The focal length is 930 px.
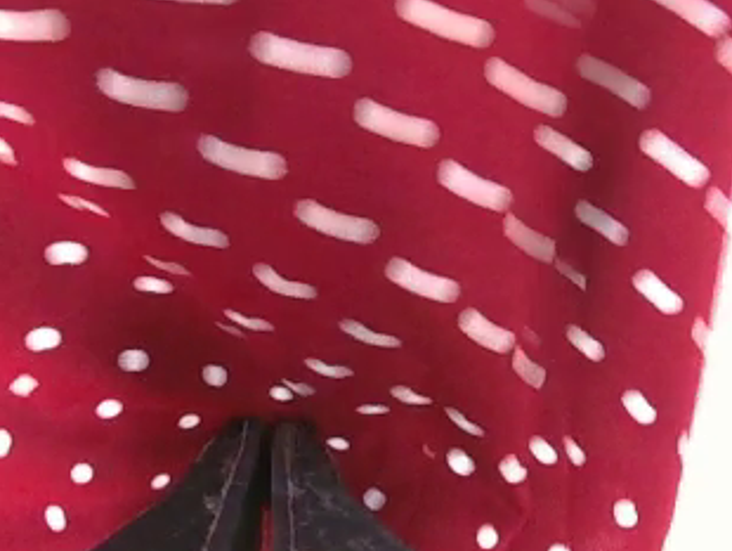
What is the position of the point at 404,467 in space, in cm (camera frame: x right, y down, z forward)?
(0.6, 3.1, 14.8)

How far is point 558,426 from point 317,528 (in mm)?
58

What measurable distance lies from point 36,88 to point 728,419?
115mm

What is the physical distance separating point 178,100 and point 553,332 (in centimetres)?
6.1

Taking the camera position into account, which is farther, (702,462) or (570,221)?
(702,462)

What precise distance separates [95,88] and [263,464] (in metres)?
0.054

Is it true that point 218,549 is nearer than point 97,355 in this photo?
Yes

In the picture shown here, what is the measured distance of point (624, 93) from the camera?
115 mm

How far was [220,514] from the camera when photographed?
3.89 inches

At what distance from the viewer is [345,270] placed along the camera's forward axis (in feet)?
0.421

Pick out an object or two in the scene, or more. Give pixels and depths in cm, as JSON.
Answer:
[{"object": "red cloth", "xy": [133, 109], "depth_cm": 11.5}]

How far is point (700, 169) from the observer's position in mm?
118

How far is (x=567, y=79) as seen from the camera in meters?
0.116

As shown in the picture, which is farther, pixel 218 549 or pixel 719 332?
pixel 719 332

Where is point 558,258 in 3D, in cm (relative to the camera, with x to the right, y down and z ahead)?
(2.6, -0.2, 12.7)

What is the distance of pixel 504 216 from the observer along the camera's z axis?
12.5 centimetres

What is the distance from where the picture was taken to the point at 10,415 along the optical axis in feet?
0.464

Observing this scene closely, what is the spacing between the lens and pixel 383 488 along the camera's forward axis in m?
0.149
